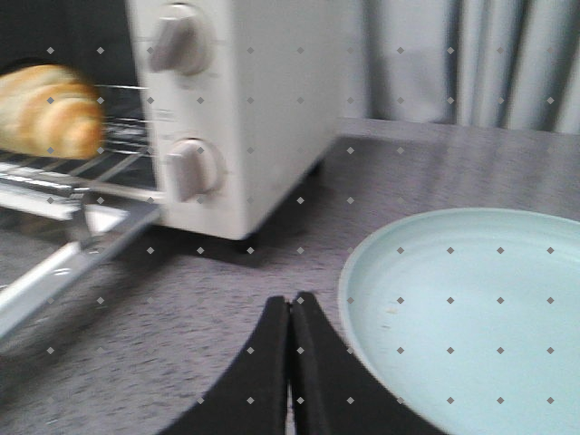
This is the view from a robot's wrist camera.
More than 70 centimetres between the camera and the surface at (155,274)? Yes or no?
no

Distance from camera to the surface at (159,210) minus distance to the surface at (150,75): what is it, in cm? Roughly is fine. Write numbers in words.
five centimetres

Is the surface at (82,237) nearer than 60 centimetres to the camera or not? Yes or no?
yes

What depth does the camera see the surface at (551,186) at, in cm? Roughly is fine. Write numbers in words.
forty-one centimetres

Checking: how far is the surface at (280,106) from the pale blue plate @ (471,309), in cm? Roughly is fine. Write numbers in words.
eighteen centimetres

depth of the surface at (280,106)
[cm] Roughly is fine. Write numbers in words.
thirty centimetres

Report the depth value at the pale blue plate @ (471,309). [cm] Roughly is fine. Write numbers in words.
twenty-six centimetres

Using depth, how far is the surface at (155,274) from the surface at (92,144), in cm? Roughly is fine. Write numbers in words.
ten centimetres

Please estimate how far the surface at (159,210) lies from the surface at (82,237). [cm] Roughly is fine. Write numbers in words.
five centimetres

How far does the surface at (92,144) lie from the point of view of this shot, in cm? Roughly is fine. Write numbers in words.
twenty-nine centimetres

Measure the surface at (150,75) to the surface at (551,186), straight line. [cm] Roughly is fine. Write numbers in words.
thirty-five centimetres

